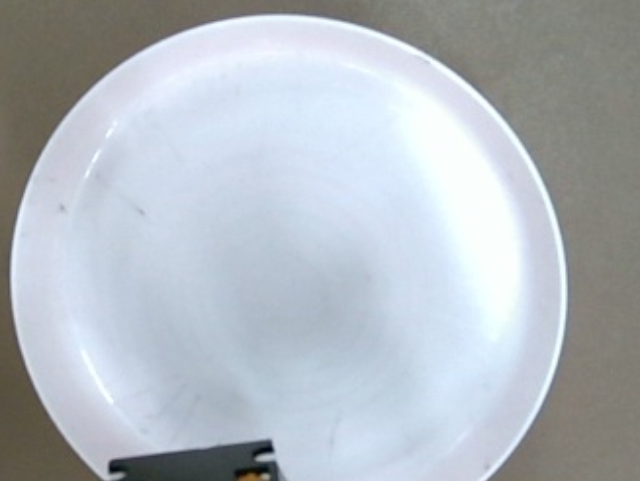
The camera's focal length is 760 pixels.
the point at (x=410, y=454) observed depth - 0.264m
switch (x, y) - No switch in this image
depth reading for the point at (x=247, y=206) - 0.258m
